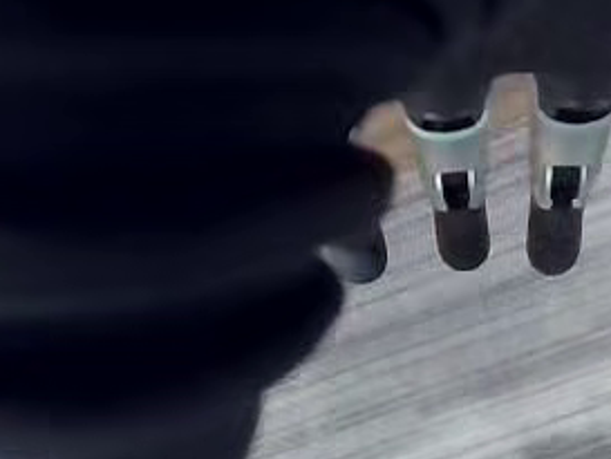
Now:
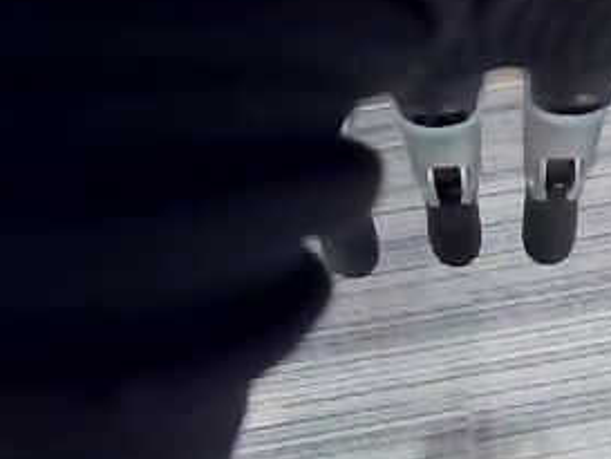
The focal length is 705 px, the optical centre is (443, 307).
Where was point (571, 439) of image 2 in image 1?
out of view
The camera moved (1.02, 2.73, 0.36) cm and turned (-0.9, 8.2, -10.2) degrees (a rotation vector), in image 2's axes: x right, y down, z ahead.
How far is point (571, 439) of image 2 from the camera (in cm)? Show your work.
Same point in image 1: out of view, so can't triangulate
Depth by eye ~ 55.5 cm
